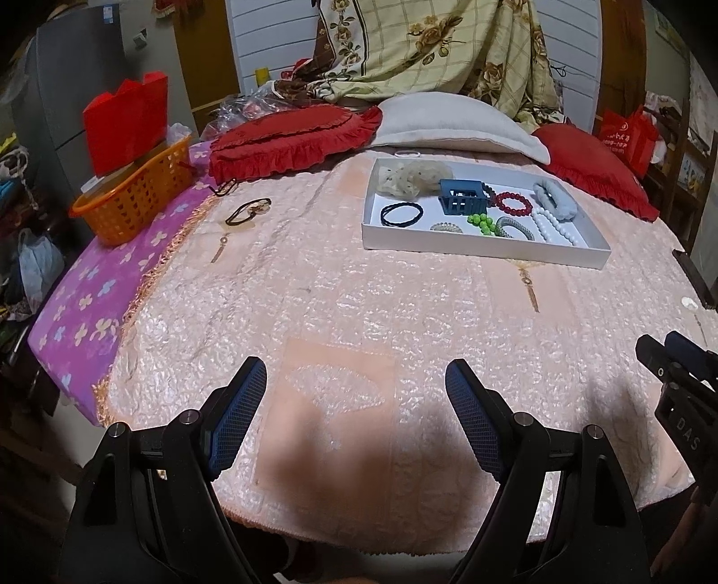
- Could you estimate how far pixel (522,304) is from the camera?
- 24.3 cm
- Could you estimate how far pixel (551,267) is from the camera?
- 27.4 cm
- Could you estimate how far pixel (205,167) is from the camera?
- 59.2 cm
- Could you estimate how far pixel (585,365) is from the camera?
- 18.7 cm
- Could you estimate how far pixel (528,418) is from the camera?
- 6.8 cm
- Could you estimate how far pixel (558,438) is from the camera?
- 6.0 cm
